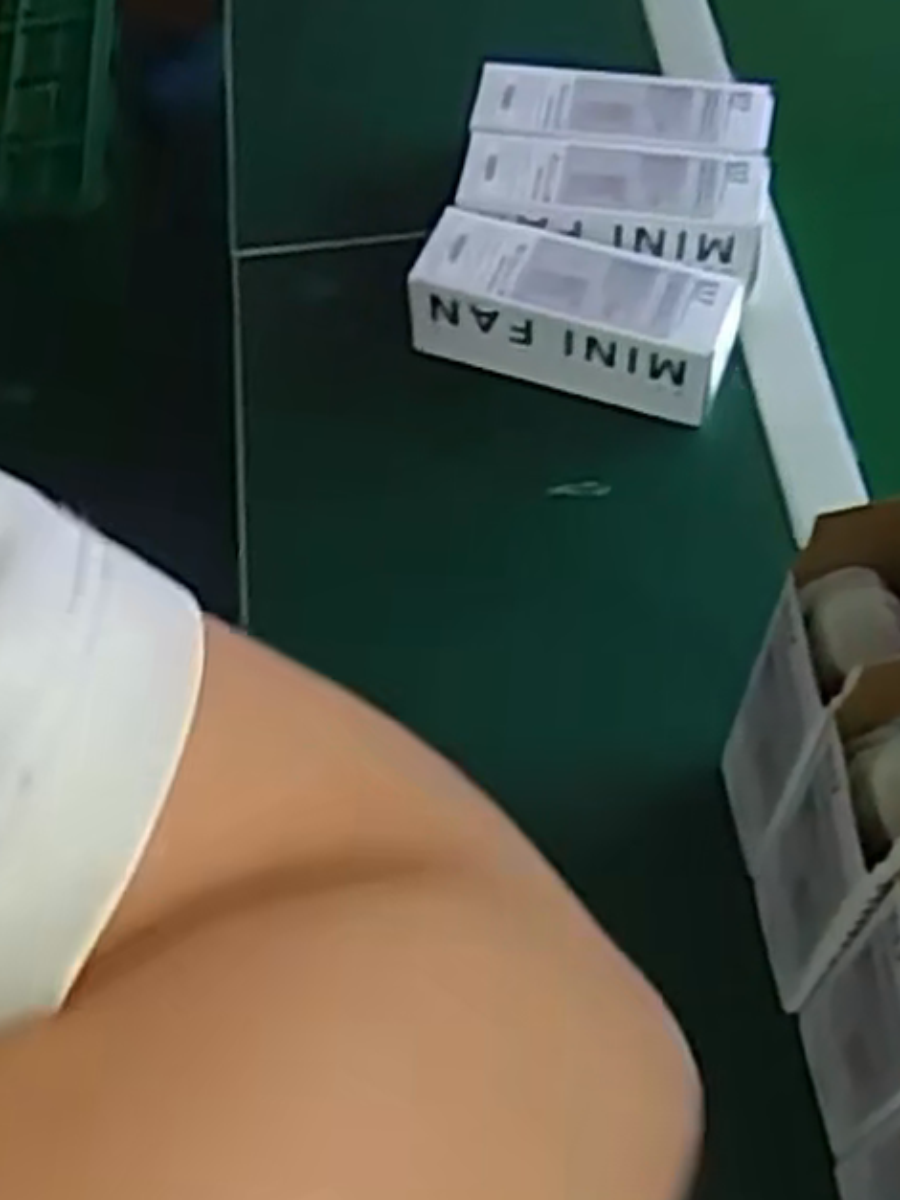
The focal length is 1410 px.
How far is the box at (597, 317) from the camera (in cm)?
80.0
